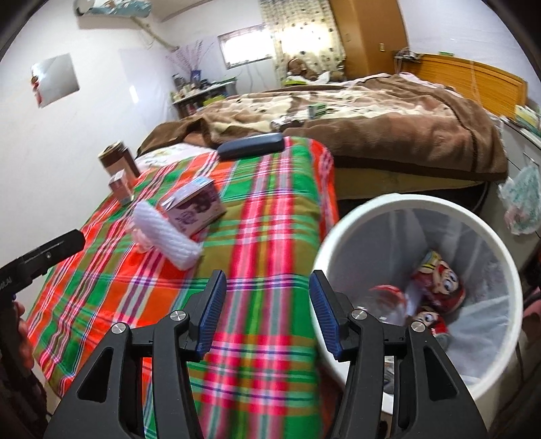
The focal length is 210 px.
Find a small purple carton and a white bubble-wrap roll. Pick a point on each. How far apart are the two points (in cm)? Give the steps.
Small purple carton: pixel (196, 207), depth ≈ 24.6 cm
White bubble-wrap roll: pixel (166, 238), depth ≈ 20.5 cm
Gap across the image ≈ 4.1 cm
Depth gap = 24.6 - 20.5 = 4.1 cm
Distance = √(gap across the image² + depth gap²) = √(4.1² + 4.1²) = 5.8 cm
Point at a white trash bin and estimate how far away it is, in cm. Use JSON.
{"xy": [419, 280], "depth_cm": 20.2}
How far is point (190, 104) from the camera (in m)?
2.19
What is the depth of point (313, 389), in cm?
11.1
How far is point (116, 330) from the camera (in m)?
0.06
